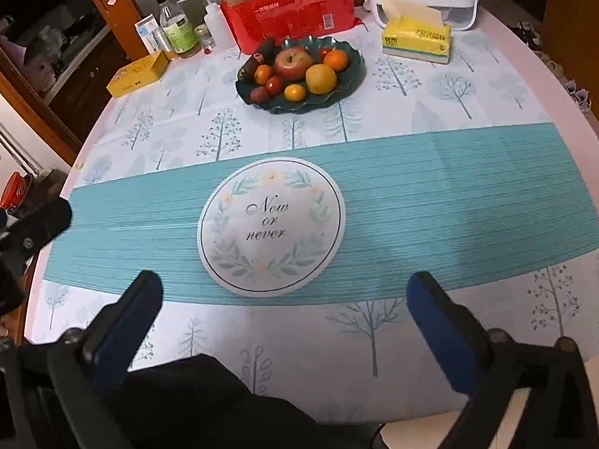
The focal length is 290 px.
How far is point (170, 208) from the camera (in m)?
0.44
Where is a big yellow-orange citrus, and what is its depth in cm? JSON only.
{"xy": [320, 78], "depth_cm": 45.1}
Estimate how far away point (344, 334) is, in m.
0.28
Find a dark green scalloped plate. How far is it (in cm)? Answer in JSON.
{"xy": [353, 69], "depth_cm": 48.0}
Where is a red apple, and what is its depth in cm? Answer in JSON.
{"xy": [293, 64], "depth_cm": 47.7}
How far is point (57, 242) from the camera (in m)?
0.48
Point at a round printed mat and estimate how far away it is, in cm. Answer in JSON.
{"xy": [270, 224], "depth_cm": 37.5}
